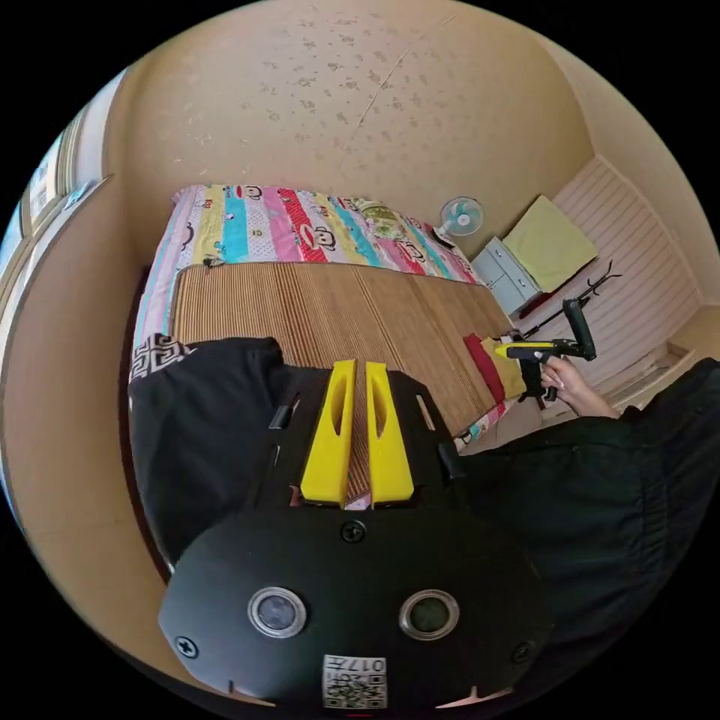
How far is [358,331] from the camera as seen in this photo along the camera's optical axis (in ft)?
2.776

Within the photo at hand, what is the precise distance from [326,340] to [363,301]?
294 mm

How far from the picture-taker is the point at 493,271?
8.430ft

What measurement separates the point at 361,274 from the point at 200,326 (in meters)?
0.773

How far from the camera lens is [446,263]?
1.638 m

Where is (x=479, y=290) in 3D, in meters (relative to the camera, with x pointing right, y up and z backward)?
(1.026, 0.672, -1.635)

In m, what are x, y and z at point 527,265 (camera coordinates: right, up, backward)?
(2.353, 1.455, -2.274)

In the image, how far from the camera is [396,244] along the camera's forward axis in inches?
54.74

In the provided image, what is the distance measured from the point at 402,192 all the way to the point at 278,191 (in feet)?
3.626

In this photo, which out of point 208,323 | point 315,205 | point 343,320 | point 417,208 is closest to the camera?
point 208,323

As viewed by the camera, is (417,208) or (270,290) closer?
(270,290)

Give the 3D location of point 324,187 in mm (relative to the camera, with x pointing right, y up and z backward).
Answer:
(-305, 1388, -1276)

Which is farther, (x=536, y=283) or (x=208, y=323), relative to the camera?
(x=536, y=283)

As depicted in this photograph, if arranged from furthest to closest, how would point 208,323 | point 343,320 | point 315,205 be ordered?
point 315,205 > point 343,320 > point 208,323

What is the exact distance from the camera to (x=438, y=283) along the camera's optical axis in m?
1.352

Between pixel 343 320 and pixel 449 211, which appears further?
pixel 449 211

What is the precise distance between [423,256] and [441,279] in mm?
273

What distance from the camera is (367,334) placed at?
858 millimetres

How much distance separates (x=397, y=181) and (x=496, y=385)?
1.805 metres

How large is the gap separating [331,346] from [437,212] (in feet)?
7.086

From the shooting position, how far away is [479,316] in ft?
4.571

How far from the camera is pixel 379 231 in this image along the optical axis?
53.61 inches

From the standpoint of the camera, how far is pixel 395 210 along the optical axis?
1704 mm
